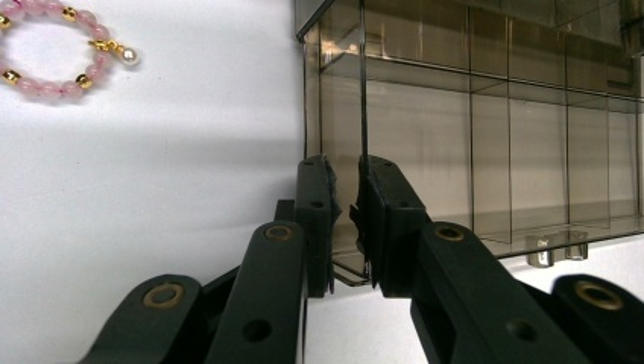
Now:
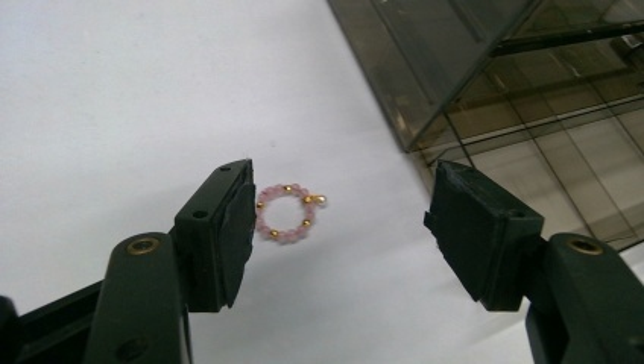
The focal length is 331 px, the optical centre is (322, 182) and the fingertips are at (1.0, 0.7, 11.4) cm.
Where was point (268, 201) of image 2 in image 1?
[26, 21]
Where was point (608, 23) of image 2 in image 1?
out of view
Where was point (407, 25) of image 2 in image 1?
out of view
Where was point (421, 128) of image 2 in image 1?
[320, 6]
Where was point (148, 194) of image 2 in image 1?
out of view
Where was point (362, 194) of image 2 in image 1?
[205, 74]
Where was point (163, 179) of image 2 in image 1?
out of view
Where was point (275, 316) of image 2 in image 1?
out of view
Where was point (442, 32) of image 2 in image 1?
out of view
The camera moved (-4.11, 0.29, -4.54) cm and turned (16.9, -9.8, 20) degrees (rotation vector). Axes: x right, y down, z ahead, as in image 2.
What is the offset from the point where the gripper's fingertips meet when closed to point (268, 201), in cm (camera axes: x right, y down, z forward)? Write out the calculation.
Same point in image 1: (26, 21)
Lens distortion: small
Corrected for the turn = (26, 21) rotated by (-16.9, 9.8, -20) degrees = (111, 221)
Parallax in x = 111 − 268 = -157 px
Pixels from centre = 111 − 322 = -211 px
Depth = (focal length × move right − pixels from centre × move ahead) ÷ parallax = (331 × (-4.11) − (-211) × (-4.54)) ÷ (-157) = (-1360.41 − 957.94) ÷ (-157) = -2318.35 ÷ (-157) = 14.8 cm
Right of the camera = (x − centre x) × depth ÷ focal length = (268 − 322) × 14.8 ÷ 331 = -2.4 cm
Down from the camera = (y − centre y) × depth ÷ focal length = (201 − 182) × 14.8 ÷ 331 = 0.8 cm
Offset = (right, down, depth) − fingertips = (-2.4, 0.8, 14.8) − (1.0, 0.7, 11.4) = (-3.4, 0.1, 3.4) cm
Between the fingers? no
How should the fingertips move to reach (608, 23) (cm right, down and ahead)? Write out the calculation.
Same point in image 1: out of view, so can't triangulate
Estimated depth ≈ 11.9 cm
Right of the camera = (x − centre x) × depth ÷ focal length = (608 − 322) × 11.9 ÷ 331 = 10.3 cm
Down from the camera = (y − centre y) × depth ÷ focal length = (23 − 182) × 11.9 ÷ 331 = -5.7 cm
Offset = (right, down, depth) − fingertips = (10.3, -5.7, 11.9) − (1.0, 0.7, 11.4) = (9.3, -6.4, 0.5) cm
Between the fingers? no
